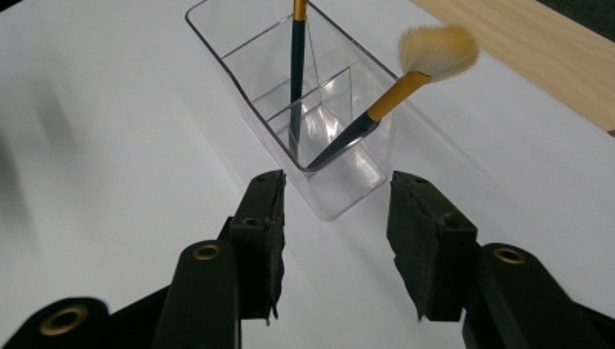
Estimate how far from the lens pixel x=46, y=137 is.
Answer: ~31.4 centimetres.
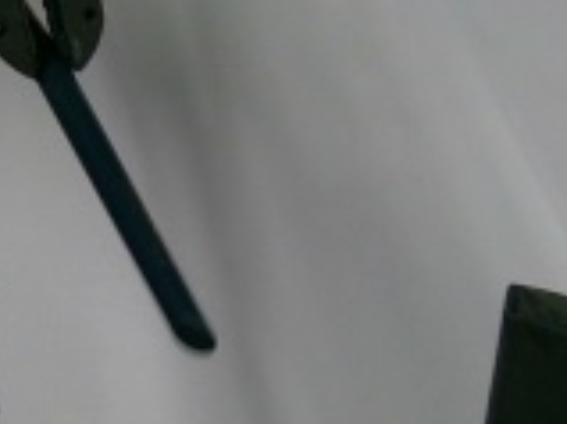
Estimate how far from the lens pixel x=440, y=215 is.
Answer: ~28.4 centimetres.
